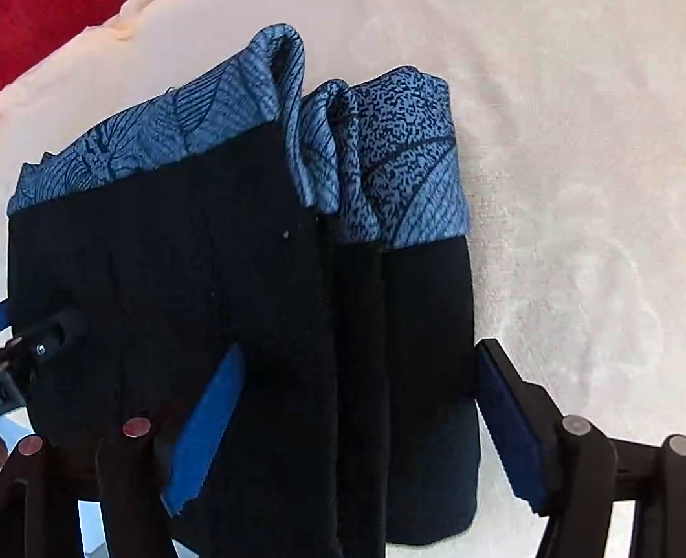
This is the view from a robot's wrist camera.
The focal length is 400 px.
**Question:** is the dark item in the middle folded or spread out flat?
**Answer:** folded

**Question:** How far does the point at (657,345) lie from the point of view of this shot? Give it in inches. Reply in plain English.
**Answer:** Along the camera's viewing axis, the point at (657,345) is 4.9 in out.

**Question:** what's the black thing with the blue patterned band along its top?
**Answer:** It's a piece of black fabric, probably a garment, with a blue patterned band.

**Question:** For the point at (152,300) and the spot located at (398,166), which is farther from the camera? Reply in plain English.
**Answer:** As for the point at (152,300) and the spot located at (398,166), the farther away is the point at (152,300).

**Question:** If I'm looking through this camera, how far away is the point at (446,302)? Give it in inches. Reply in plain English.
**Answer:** In camera coordinates, the point at (446,302) has a depth of 4.5 in.

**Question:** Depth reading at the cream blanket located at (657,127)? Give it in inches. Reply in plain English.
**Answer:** The cream blanket located at (657,127) lies at roughly 4.9 in from the camera.

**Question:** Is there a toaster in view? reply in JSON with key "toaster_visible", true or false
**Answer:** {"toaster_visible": false}

